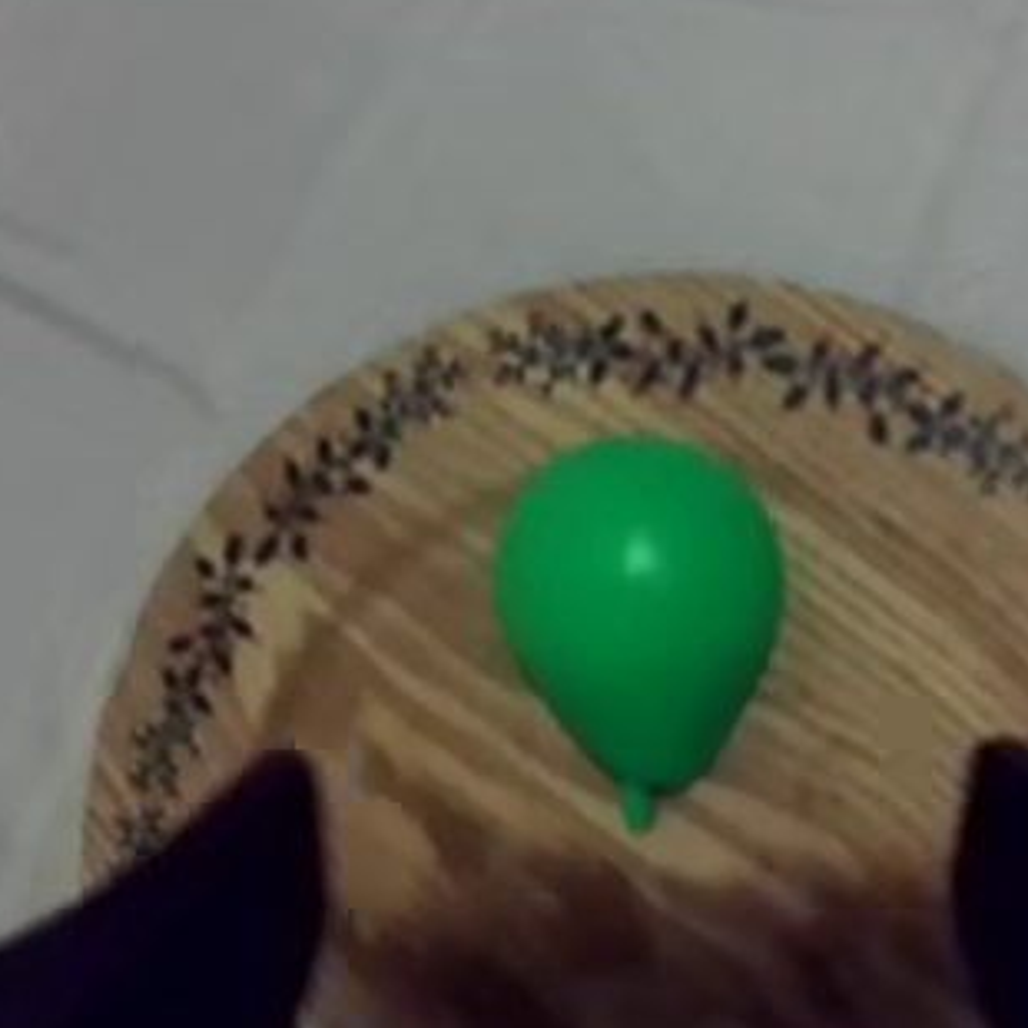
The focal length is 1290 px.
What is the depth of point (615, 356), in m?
0.358
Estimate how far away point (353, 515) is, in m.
0.367
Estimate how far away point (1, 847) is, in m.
0.394
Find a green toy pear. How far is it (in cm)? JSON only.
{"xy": [641, 558], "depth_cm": 28.9}
